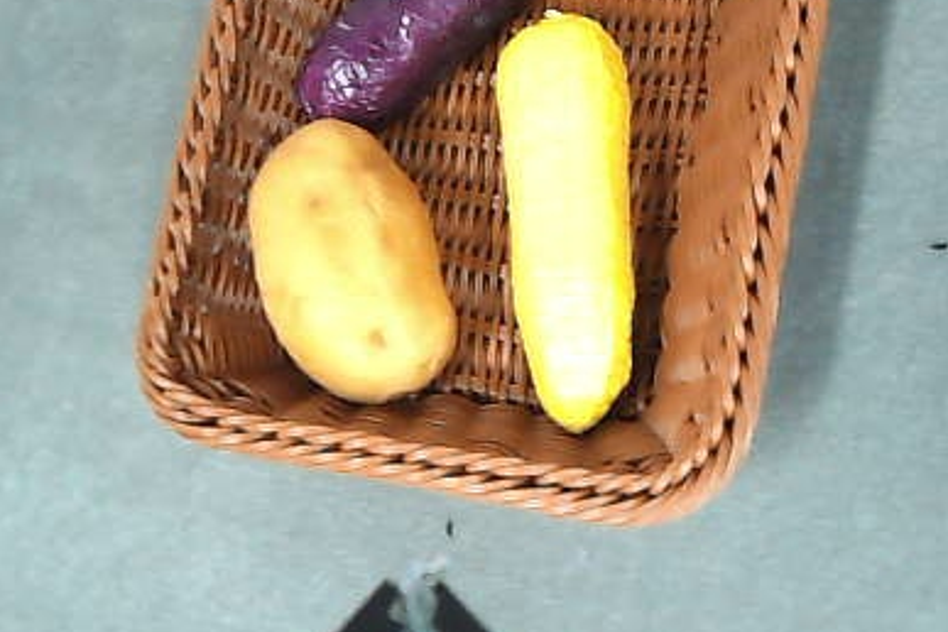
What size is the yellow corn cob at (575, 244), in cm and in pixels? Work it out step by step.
Real span ≈ 12.9 cm
Edges: (555, 13), (592, 425)
Span in the image = √((592 - 555)² + (425 - 13)²) = 414 px
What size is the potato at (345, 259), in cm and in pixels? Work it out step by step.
Real span ≈ 8.8 cm
Edges: (310, 126), (383, 400)
Span in the image = √((383 - 310)² + (400 - 126)²) = 284 px
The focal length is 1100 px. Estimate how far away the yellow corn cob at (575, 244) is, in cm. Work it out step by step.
Distance from the camera = focal length · real span / span in the image = 1100 · 12.9 / 414 = 34.3 cm
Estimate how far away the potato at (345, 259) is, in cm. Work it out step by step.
Distance from the camera = focal length · real span / span in the image = 1100 · 8.8 / 284 = 34.1 cm
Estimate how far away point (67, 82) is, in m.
0.445
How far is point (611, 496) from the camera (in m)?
0.306
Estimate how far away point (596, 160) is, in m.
0.338
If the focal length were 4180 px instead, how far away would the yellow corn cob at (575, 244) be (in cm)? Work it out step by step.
Distance from the camera = focal length · real span / span in the image = 4180 · 12.9 / 414 = 130.2 cm
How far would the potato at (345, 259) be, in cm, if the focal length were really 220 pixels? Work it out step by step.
Distance from the camera = focal length · real span / span in the image = 220 · 8.8 / 284 = 6.8 cm
